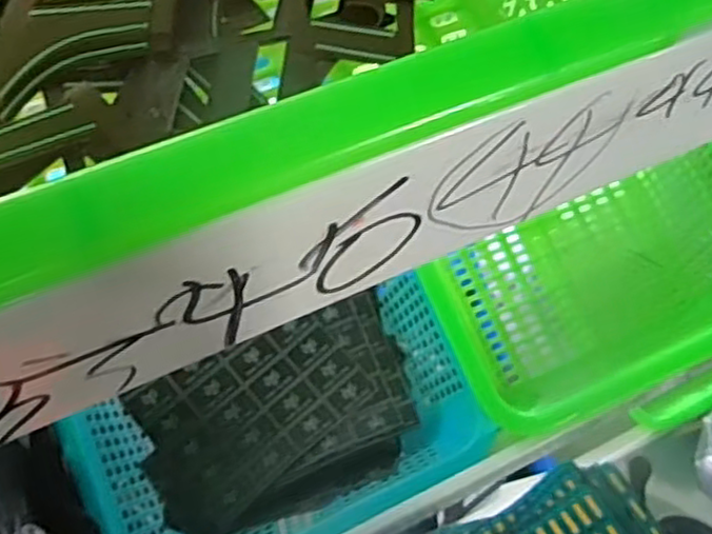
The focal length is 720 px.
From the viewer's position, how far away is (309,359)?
0.615 metres

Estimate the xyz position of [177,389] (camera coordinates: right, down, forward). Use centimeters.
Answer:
(-14.1, 9.8, 60.1)

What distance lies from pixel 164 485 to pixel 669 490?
2.108 ft

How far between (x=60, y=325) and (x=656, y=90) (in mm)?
143

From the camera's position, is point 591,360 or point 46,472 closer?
point 46,472

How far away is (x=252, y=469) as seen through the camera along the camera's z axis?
0.585 meters

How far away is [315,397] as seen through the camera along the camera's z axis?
604mm

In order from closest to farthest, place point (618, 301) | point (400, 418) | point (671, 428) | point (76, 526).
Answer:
point (76, 526) → point (400, 418) → point (618, 301) → point (671, 428)

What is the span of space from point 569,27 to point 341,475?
1.573 ft

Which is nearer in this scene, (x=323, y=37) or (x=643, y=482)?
(x=323, y=37)

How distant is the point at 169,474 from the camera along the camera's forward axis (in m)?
0.586

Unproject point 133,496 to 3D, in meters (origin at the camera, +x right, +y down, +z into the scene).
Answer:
(-0.162, 0.170, 0.554)

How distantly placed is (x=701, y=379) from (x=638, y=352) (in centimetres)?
35.9

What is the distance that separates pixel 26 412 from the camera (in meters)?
0.169

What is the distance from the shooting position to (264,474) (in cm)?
58.4

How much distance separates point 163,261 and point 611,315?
0.580m

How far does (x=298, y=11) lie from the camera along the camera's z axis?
0.292 meters

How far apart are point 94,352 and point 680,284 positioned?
0.592 metres

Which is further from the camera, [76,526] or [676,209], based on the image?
[676,209]

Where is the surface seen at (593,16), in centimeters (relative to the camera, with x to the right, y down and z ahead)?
(5.2, -5.5, 15.4)

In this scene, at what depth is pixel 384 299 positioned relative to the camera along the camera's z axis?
2.088 feet

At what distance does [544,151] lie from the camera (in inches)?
6.71

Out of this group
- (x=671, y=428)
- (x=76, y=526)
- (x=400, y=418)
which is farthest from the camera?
(x=671, y=428)
